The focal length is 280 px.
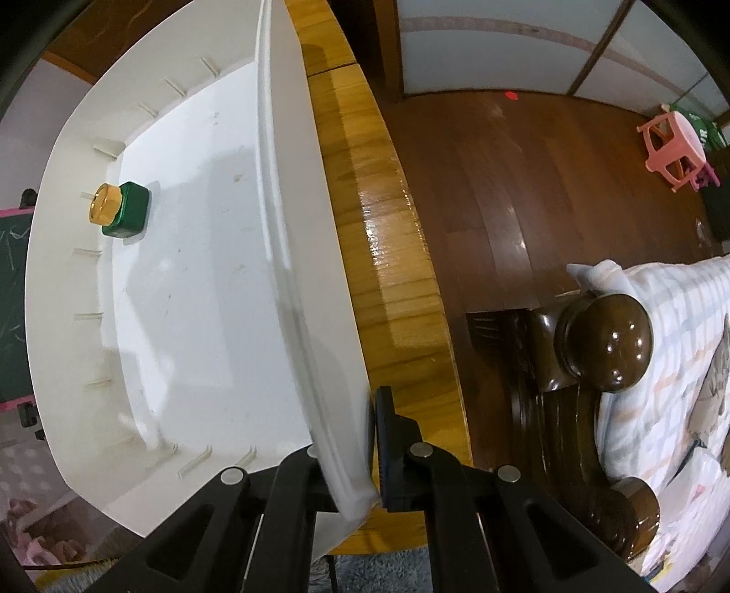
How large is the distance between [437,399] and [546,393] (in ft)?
1.347

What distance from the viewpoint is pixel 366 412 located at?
108mm

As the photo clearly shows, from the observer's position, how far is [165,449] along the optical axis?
155mm

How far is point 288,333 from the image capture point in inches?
2.60

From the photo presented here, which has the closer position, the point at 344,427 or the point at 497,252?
the point at 344,427

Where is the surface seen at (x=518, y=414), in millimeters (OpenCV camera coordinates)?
(362, 225, 589)

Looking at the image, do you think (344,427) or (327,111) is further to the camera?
(327,111)

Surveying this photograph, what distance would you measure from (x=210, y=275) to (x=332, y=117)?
0.118 metres

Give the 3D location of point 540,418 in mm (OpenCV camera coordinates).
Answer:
(321, 179, 436)

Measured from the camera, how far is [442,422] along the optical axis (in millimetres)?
131

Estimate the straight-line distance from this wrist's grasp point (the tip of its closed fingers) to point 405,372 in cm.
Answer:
2.0

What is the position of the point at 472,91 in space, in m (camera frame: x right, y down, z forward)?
(0.378, -0.850, 0.722)

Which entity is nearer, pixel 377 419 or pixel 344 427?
pixel 344 427

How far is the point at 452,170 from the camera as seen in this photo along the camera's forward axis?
748 millimetres

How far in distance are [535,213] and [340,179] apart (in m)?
0.835

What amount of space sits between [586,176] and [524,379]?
2.872 ft

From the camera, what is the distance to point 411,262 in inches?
5.11

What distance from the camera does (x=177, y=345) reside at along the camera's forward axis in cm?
15.1

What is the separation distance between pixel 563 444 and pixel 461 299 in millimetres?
491

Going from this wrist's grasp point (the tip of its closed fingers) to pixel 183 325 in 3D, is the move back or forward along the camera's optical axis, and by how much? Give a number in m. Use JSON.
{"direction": "forward", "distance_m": 0.021}

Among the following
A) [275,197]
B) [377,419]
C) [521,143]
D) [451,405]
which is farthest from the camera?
[521,143]

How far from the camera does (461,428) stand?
13.0cm

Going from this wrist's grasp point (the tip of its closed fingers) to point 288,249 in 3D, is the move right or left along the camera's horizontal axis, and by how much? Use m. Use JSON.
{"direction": "left", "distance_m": 0.021}

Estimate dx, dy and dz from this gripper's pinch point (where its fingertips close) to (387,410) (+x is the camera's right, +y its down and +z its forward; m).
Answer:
(0.005, -0.004, -0.028)

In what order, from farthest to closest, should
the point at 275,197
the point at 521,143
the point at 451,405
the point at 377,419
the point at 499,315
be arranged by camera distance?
the point at 521,143, the point at 499,315, the point at 451,405, the point at 377,419, the point at 275,197

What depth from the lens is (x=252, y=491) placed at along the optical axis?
6.5 cm

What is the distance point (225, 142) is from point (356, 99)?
0.091 m
